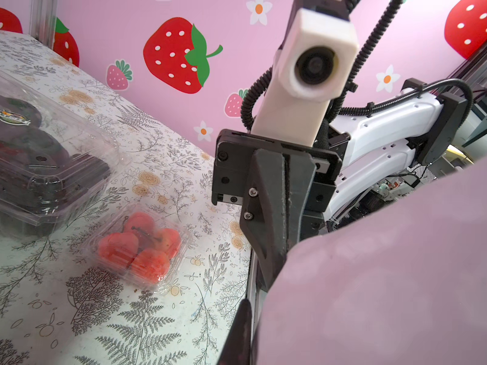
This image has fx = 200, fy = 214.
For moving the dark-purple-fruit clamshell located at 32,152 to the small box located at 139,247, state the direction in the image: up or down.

down

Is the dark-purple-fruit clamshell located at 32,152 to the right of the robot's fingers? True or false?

False.

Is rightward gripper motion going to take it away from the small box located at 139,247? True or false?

True.

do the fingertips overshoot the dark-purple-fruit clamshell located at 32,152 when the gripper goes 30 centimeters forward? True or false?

True.

